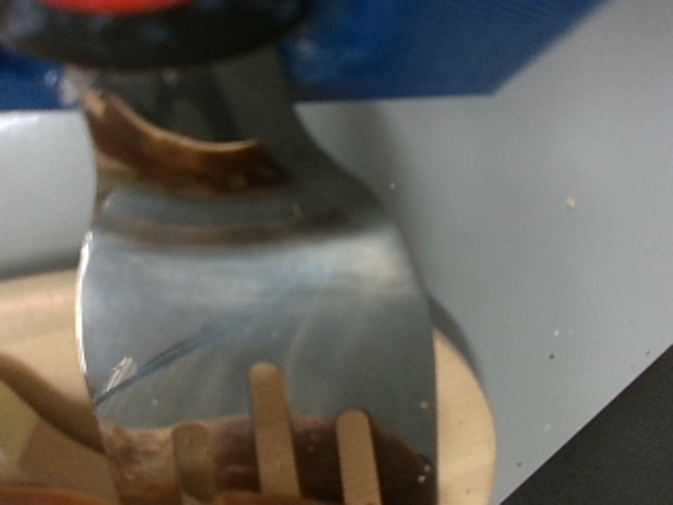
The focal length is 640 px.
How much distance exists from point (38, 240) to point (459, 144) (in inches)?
3.40

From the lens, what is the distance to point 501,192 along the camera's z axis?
14.4cm

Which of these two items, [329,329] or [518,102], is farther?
[518,102]

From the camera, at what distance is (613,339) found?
0.552 ft

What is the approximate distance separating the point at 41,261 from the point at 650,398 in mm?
157

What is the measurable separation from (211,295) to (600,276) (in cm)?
11.1

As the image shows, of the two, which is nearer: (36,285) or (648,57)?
(36,285)

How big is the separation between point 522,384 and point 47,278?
0.114 metres

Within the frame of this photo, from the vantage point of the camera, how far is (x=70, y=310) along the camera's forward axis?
0.111 m

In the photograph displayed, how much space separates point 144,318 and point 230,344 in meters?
0.011

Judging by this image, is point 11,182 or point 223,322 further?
point 11,182

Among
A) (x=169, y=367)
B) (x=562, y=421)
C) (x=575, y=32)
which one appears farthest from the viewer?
(x=562, y=421)

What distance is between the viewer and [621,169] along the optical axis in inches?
5.94

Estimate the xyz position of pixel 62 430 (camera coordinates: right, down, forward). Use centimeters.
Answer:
(-5.1, 3.2, 11.6)

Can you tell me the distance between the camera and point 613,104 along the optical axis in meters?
0.144

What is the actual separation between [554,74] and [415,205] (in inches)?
1.58

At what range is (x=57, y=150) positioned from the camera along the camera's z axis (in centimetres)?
11.8

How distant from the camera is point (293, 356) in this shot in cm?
8.5

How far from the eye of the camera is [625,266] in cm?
16.1

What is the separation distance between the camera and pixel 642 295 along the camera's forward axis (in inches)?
6.53

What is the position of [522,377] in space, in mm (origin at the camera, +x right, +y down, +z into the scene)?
(45, 33, 165)

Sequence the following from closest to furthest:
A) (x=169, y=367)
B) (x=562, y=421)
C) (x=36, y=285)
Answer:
1. (x=169, y=367)
2. (x=36, y=285)
3. (x=562, y=421)

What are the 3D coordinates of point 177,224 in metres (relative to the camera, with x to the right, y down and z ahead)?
(-0.022, -0.003, 0.084)
